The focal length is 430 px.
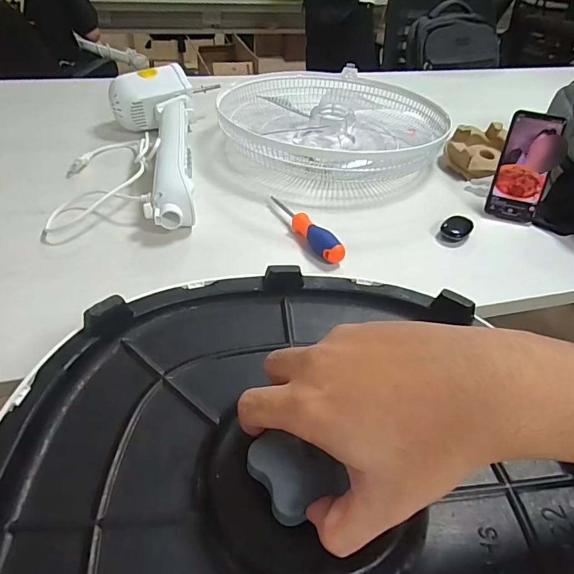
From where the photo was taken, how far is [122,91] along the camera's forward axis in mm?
819

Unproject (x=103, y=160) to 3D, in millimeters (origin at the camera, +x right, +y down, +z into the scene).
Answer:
(-335, -231, 779)

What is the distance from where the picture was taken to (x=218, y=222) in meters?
0.66

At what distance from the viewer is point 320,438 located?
0.676 ft

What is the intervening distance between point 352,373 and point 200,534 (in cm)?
13.5

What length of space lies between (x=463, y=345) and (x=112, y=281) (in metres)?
0.47

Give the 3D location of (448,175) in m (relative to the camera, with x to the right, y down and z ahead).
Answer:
(0.309, -0.213, 0.818)

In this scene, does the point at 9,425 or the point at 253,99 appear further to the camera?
the point at 253,99

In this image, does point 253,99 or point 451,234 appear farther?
point 253,99

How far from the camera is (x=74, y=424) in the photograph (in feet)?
0.94

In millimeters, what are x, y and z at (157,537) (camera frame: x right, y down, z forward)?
(-74, 144, 245)

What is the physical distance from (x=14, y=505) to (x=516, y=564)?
28.7 centimetres

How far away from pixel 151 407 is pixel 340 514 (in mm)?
159

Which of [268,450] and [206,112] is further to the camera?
[206,112]

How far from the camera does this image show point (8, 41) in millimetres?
1750

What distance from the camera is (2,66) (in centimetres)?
182.3

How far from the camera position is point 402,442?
190mm

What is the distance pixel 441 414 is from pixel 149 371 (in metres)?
0.22

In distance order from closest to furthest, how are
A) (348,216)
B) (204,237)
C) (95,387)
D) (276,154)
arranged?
(95,387) → (204,237) → (348,216) → (276,154)

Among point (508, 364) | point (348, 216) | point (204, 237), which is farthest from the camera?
point (348, 216)

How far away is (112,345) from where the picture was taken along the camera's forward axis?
0.33m

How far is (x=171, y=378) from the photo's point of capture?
0.32 m

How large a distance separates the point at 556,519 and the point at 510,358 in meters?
0.16
